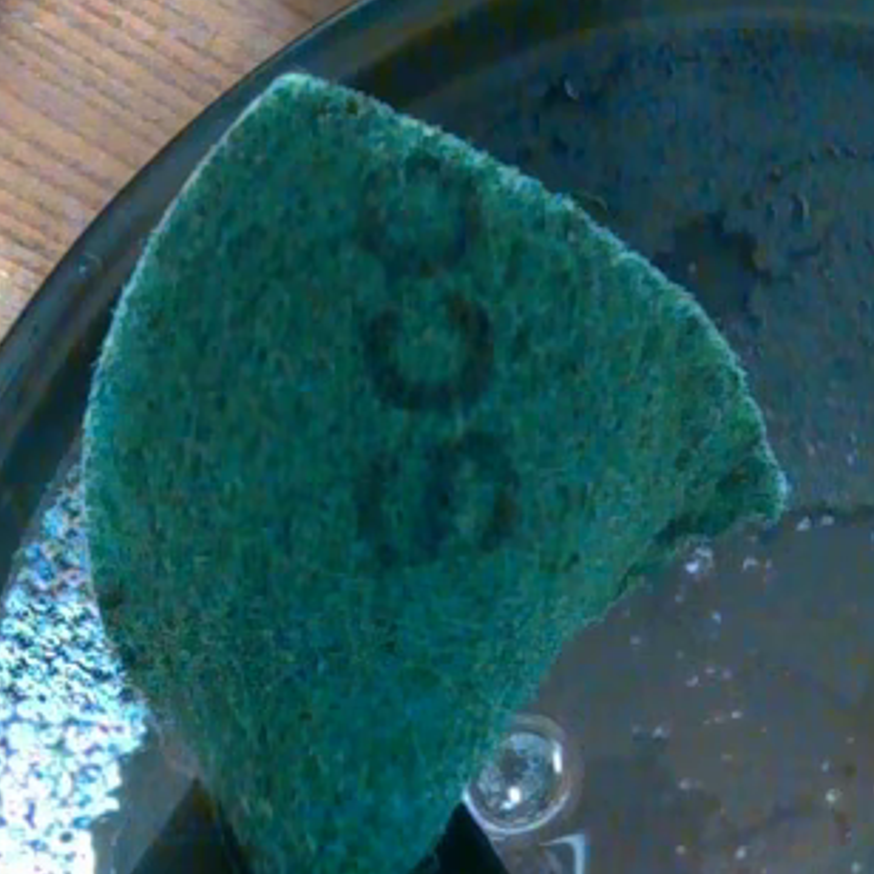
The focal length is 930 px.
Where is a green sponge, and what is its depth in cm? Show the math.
Pixel: (421, 418)
Endpoints: (148, 696), (595, 224)
Size in pixels = sqrt((595 - 148)^2 + (696 - 224)^2) = 650 px
Actual size ≈ 5.1 cm
Distance from the camera = focal length * actual size / size in pixels = 930 * 5.1 / 650 = 7.3 cm
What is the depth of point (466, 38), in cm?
15.0
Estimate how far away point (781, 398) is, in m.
0.183
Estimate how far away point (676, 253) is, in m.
0.174
